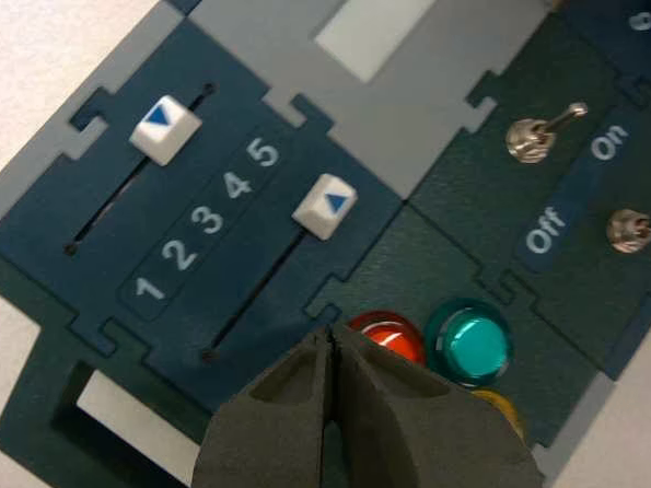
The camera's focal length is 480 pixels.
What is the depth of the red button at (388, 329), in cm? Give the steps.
Physical span ≈ 2.4 cm
Edge pixels: (362, 315), (423, 348)
Span in pixels = √((423 - 362)² + (348 - 315)²) = 69 px
Distance from the camera = focal length × physical span / span in pixels = 480 × 2.4 / 69 = 16.7 cm
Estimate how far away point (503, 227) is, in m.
0.177
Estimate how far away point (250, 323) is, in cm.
16.0
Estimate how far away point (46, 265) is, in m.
0.150
